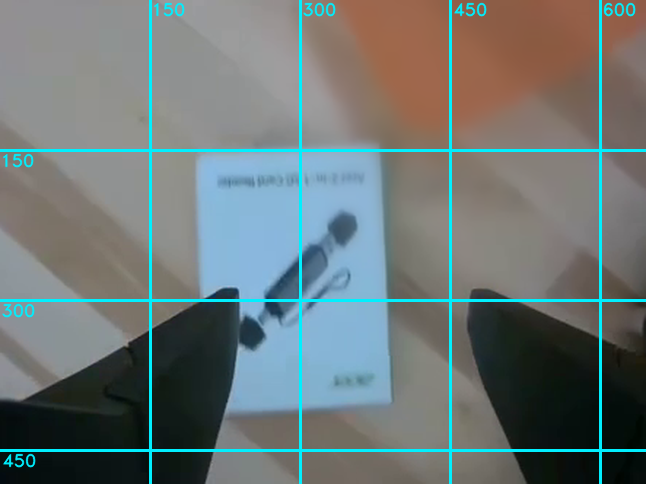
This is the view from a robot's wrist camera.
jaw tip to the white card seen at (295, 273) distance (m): 0.108
